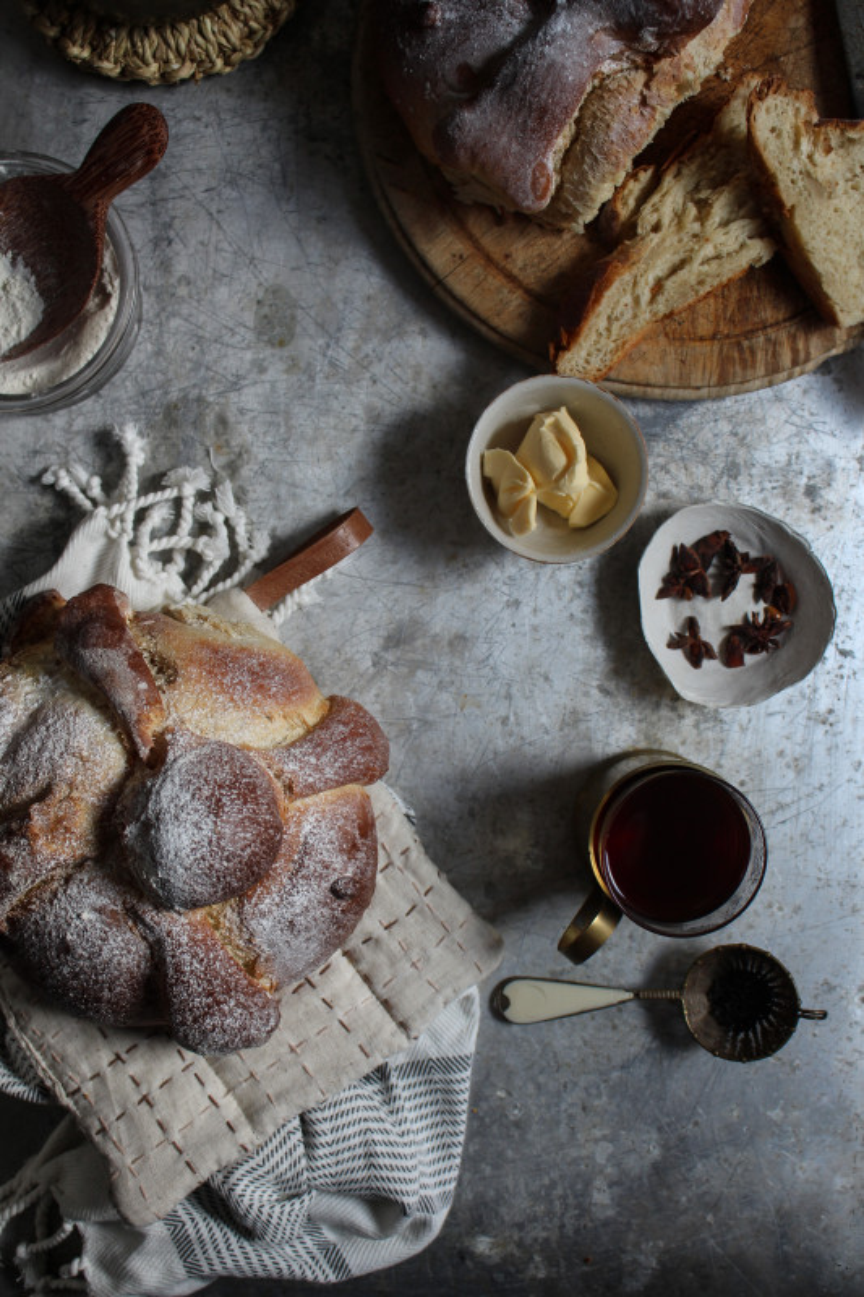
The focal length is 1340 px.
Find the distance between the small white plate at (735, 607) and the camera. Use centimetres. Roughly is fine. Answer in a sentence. Looking through the camera, the small white plate at (735, 607) is about 64cm away.
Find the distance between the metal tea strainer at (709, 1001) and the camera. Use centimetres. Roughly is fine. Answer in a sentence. Looking through the camera, the metal tea strainer at (709, 1001) is about 64cm away.
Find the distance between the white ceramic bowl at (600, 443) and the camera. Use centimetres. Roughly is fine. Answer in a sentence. Looking through the camera, the white ceramic bowl at (600, 443) is about 61cm away.
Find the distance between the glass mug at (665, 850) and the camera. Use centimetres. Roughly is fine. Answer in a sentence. Looking through the camera, the glass mug at (665, 850) is about 60cm away.
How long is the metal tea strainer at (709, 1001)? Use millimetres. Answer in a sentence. The object referred to as the metal tea strainer at (709, 1001) is roughly 160mm long.
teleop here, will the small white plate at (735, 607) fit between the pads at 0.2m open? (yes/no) yes
